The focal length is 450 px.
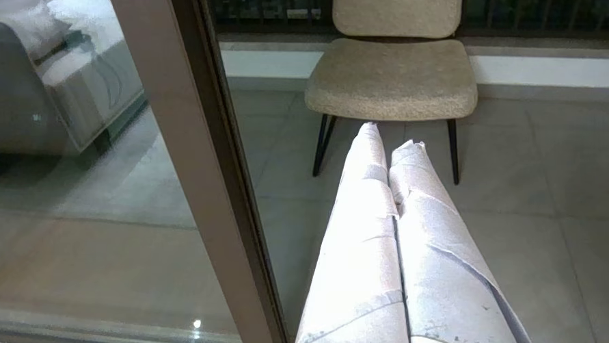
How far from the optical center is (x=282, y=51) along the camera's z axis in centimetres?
221.7

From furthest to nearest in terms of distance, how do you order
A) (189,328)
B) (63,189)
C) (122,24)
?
(189,328)
(63,189)
(122,24)

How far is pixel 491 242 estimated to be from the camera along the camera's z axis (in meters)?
1.433

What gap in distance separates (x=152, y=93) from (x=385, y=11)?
142.0 centimetres

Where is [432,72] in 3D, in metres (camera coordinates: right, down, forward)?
(0.468, -0.362, 1.603)

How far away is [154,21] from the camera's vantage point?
1.784 ft

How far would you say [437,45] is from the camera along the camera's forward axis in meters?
1.773

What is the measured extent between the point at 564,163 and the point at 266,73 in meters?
1.469

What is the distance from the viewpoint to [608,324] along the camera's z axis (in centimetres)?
114.2

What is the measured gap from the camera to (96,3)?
55.4cm

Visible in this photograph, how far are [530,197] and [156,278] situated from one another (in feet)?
4.260

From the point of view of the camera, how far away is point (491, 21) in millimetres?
1976

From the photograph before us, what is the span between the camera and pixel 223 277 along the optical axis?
0.869 m

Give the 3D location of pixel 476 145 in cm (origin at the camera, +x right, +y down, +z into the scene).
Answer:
(73.4, -11.0, 183.3)

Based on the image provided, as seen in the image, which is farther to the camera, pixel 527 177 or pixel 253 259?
pixel 527 177

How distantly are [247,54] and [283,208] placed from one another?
0.950 meters

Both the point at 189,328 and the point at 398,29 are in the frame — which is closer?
the point at 189,328

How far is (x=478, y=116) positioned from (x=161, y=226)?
5.307 feet

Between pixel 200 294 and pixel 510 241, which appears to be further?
pixel 510 241

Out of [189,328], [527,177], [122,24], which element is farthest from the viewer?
[527,177]

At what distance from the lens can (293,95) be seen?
2.288 m

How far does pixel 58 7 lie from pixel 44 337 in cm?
101.2

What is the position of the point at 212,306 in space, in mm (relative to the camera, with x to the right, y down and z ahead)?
(-206, 306, 1006)
